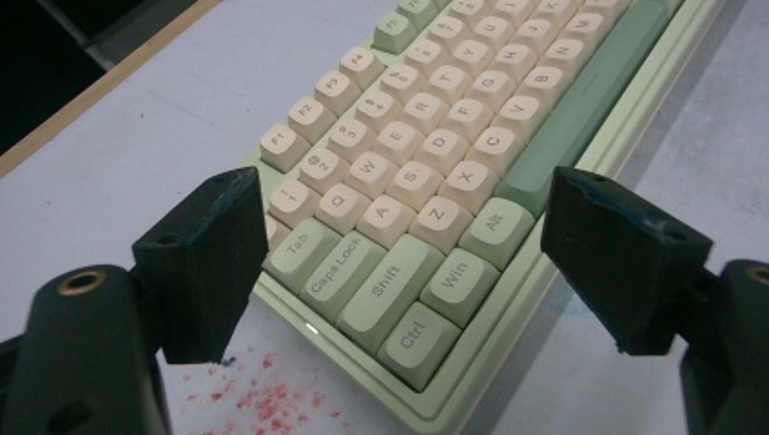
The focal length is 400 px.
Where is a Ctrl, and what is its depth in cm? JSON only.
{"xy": [412, 352], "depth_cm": 11.8}
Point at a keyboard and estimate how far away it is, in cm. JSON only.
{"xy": [490, 91], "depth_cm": 16.5}
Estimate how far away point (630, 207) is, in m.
0.08
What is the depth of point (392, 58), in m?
0.20
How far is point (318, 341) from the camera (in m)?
0.14
